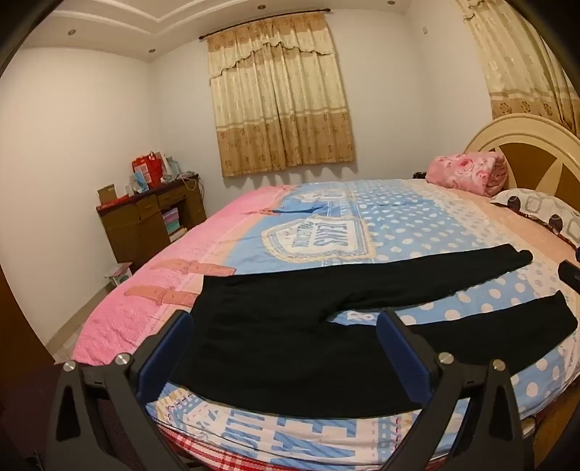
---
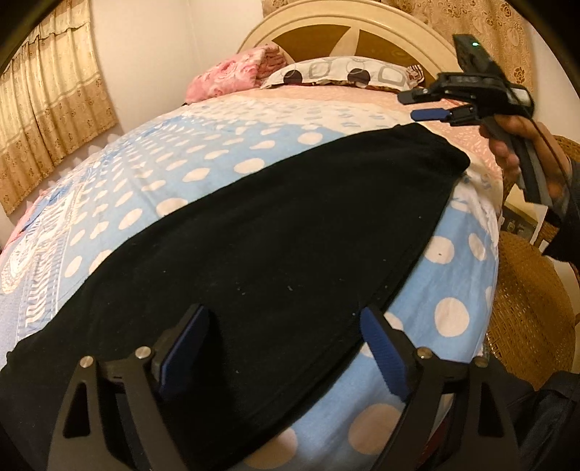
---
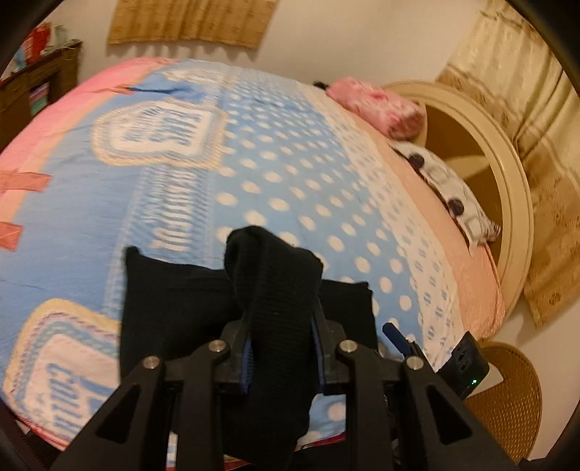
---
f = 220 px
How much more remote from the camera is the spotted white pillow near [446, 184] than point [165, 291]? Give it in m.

0.50m

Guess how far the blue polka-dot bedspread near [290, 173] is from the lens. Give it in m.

0.44m

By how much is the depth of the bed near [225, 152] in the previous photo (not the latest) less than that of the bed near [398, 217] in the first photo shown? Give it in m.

0.45m

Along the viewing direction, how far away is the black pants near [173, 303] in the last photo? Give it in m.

0.21m

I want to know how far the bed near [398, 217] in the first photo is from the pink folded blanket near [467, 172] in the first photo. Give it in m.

0.80m

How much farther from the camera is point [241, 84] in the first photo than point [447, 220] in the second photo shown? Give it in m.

1.79m

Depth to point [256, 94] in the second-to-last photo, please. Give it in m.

0.67m

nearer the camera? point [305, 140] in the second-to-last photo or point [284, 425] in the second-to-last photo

point [284, 425] in the second-to-last photo

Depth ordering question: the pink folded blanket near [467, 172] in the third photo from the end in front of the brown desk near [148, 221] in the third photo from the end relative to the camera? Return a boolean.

true

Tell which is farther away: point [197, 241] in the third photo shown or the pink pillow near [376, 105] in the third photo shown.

the pink pillow near [376, 105] in the third photo shown

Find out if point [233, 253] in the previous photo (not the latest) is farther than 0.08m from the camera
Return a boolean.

true

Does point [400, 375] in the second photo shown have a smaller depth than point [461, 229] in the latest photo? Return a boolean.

true

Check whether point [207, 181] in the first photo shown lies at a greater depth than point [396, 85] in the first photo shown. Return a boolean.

true

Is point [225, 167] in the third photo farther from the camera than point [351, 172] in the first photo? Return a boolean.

false

